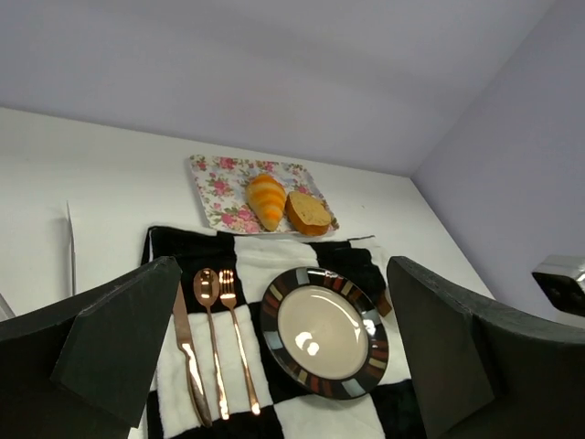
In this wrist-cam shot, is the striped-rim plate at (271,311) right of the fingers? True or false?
false
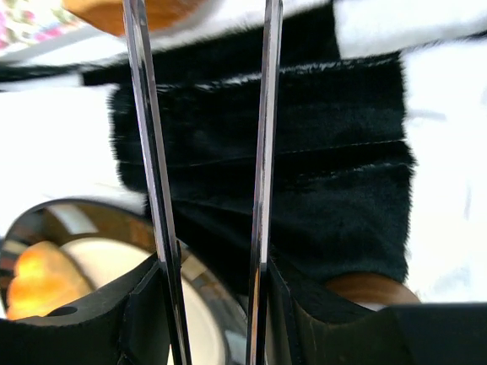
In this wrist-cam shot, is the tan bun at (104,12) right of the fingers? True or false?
false
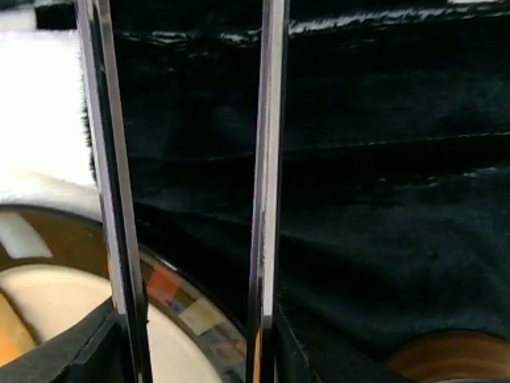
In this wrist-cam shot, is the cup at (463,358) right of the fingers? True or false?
true
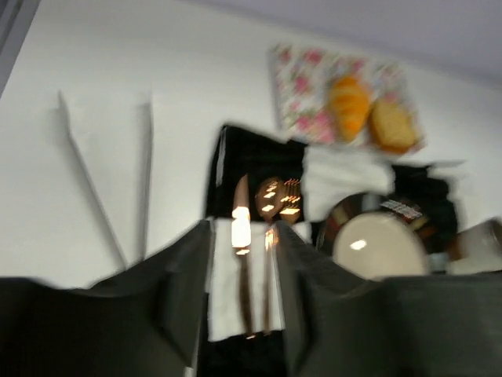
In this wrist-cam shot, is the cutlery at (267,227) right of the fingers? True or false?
true
